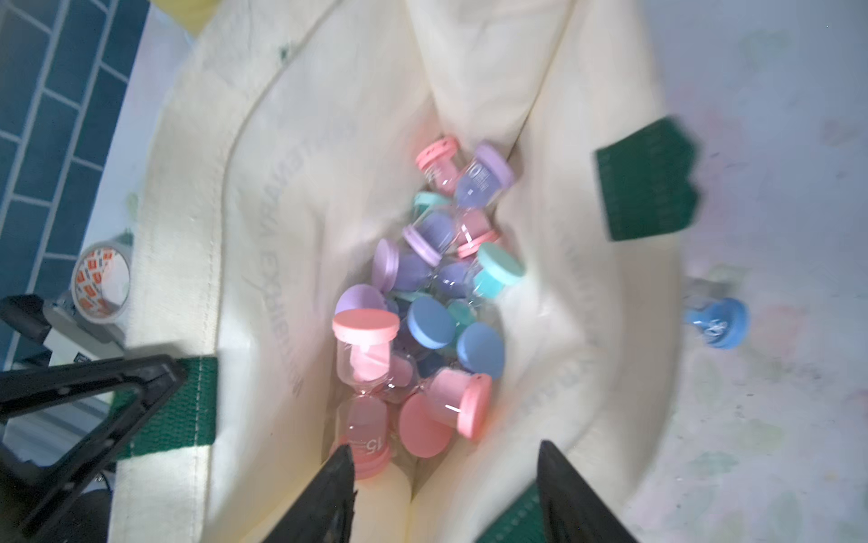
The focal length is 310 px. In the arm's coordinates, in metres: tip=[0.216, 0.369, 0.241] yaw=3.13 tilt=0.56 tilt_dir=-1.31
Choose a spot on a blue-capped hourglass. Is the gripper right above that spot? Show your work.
Blue-capped hourglass: at (716, 324)
Where the gripper would land: (467, 364)
Gap right in the image ≈ 0.216 m
Gap up in the image ≈ 0.029 m
Image right, in the arm's axes = (cos(yaw), sin(yaw)) = (cos(3.13), sin(3.13)) = (-1.000, 0.012)
Image up, in the arm's axes = (-sin(yaw), cos(yaw)) = (-0.012, -1.000)
Move = gap right × image right + gap up × image up = 0.216 × (-1.000, 0.012) + 0.029 × (-0.012, -1.000) = (-0.216, -0.026) m
Target = tip + move = (0.216, 0.369) + (-0.216, -0.026) = (0.000, 0.343) m
Length of the move = √((-0.216)² + (-0.026)²) = 0.218 m
Lined up (within 0.02 m)? 0.218 ≥ 0.02, so no
